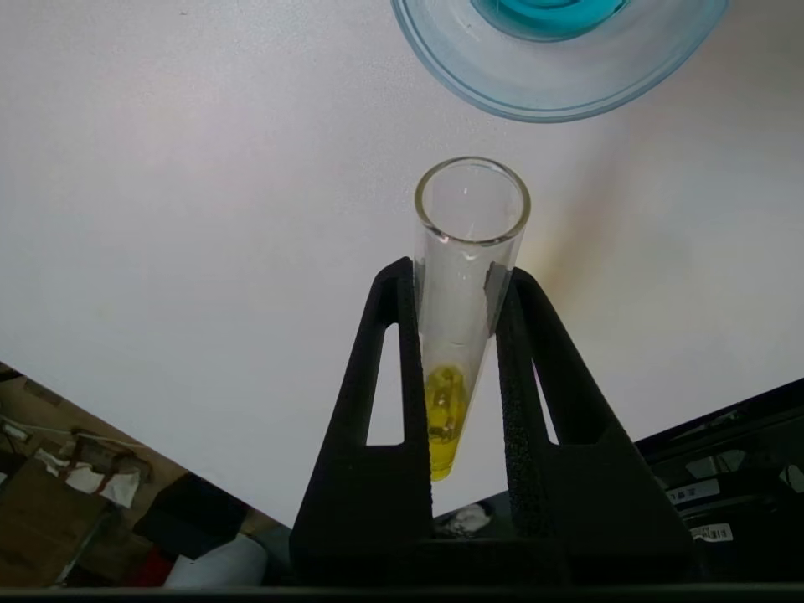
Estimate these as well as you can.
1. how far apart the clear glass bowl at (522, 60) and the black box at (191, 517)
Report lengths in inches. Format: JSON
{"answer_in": 85.2}
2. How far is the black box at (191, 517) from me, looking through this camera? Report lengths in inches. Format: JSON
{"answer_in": 77.6}
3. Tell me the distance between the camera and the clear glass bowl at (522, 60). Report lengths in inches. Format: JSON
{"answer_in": 7.4}
